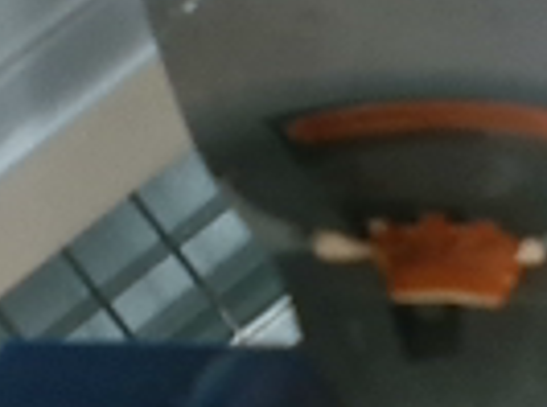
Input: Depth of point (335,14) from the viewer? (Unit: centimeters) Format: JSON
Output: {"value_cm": 9.3}
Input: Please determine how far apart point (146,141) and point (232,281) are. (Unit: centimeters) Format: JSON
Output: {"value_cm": 9.6}
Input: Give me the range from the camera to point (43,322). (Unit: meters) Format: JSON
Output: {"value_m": 0.256}
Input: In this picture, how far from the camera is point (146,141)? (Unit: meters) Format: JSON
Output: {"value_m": 0.162}
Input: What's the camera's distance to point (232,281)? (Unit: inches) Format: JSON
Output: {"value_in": 10.0}
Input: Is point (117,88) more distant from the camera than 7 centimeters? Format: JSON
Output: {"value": true}
